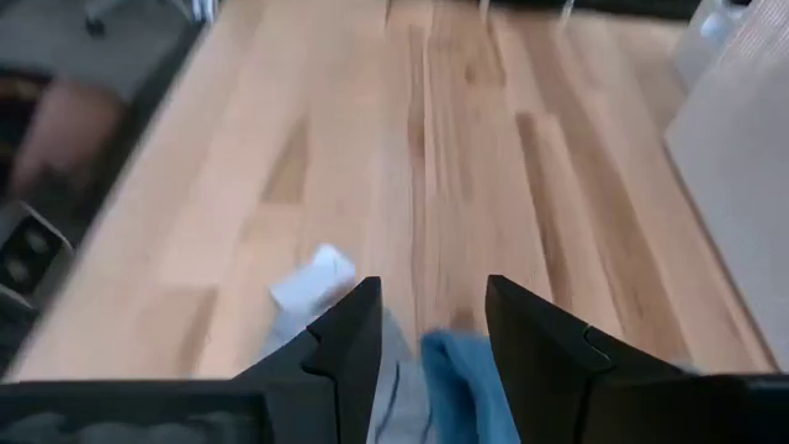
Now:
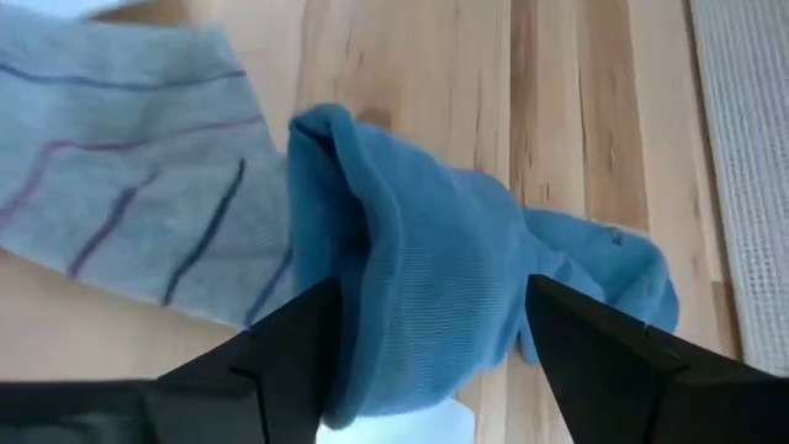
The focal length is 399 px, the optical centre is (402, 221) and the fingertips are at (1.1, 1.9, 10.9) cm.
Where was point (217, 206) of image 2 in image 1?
[391, 394]
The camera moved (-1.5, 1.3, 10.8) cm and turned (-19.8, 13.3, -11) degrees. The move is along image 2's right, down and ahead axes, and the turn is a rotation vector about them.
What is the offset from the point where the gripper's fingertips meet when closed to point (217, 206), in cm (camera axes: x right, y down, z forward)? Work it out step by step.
Match in image 1: (391, 394)
Lens distortion: small
Corrected for the turn = (391, 394) rotated by (19.8, -13.3, 11) degrees = (281, 237)
Disparity in x = 281 − 217 = 64 px
Pixels from centre = 281 − 402 = -121 px
Depth = (focal length × move right − pixels from centre × move ahead) / disparity = (399 × (-1.5) − (-121) × 10.8) / 64 = (-598.5 − (-1306.8)) / 64 = 708.3 / 64 = 11.1 cm
Right of the camera = (x − centre x) × depth / focal length = (217 − 402) × 11.1 / 399 = -5.1 cm
Down from the camera = (y − centre y) × depth / focal length = (206 − 221) × 11.1 / 399 = -0.4 cm
From the fingertips = (right, down, depth) − fingertips = (-5.1, -0.4, 11.1) − (1.1, 1.9, 10.9) = (-6.2, -2.3, 0.2) cm
Between the fingers? no
